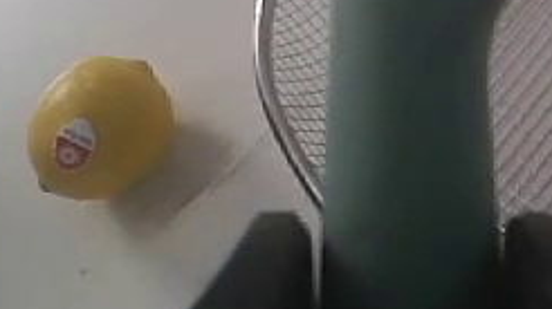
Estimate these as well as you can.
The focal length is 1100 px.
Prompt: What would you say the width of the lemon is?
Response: about 59 millimeters

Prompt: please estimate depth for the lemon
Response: about 455 millimeters

